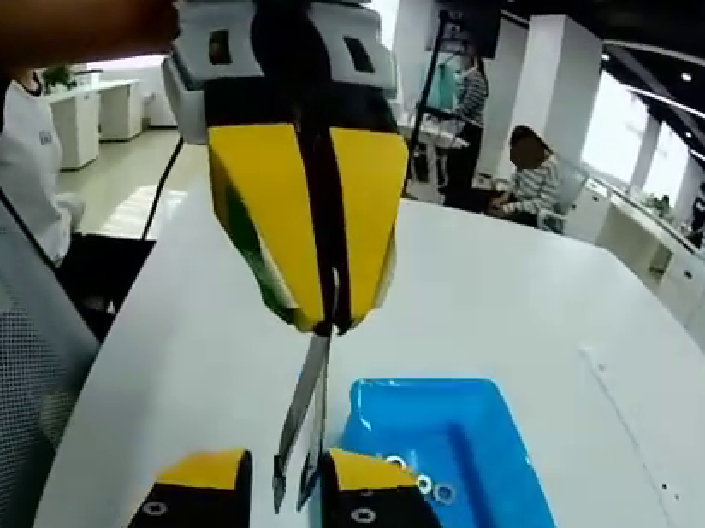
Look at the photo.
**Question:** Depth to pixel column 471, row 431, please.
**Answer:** approx. 0.263 metres

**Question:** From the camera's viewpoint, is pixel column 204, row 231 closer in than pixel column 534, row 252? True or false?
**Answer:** true

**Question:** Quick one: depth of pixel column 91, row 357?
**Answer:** approx. 0.250 metres

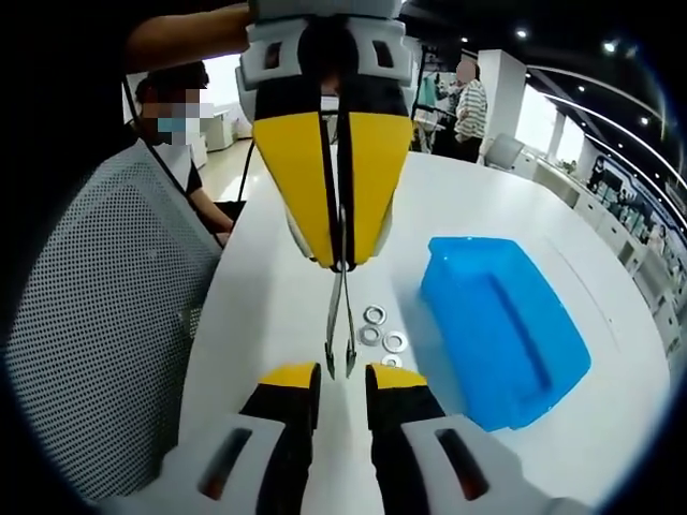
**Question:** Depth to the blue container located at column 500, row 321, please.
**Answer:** approx. 0.184 metres

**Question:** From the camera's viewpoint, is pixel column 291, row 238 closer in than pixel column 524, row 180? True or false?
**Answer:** true

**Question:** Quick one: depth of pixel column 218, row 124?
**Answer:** approx. 2.873 metres

